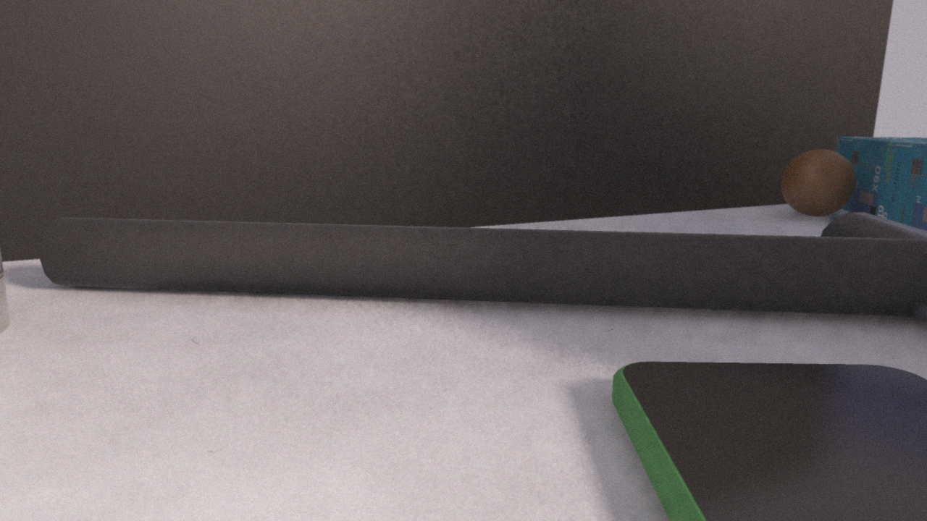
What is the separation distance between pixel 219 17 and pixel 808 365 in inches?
14.36

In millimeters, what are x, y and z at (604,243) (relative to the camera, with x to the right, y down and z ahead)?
(45, -5, 211)

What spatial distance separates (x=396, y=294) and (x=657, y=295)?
8.5 centimetres

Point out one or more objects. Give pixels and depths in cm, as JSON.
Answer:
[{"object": "ball", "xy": [818, 182], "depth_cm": 40.3}]

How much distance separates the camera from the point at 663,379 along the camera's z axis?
14.1 centimetres

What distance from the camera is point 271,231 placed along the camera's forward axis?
22.2 cm

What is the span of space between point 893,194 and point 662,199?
0.632ft

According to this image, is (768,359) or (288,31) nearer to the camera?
(768,359)

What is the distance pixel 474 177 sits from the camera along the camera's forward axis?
47.9 cm

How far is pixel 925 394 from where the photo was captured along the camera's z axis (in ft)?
0.443

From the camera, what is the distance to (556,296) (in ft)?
0.703

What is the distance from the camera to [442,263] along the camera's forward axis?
213 mm

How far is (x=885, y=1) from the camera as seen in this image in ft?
2.068

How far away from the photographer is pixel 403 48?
43.6 centimetres

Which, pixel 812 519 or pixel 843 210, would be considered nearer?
pixel 812 519

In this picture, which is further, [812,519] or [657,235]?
[657,235]

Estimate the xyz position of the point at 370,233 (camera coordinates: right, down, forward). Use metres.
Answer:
(-0.031, -0.009, 0.220)
